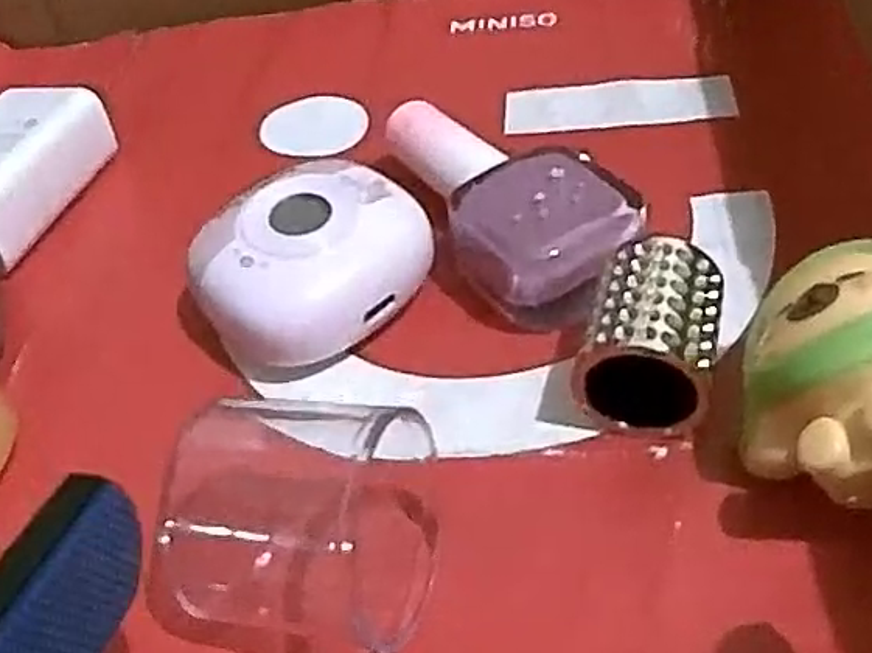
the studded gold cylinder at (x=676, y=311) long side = 37 millimeters
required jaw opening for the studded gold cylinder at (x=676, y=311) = 23 millimeters
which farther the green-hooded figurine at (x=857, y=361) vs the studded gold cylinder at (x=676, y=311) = the studded gold cylinder
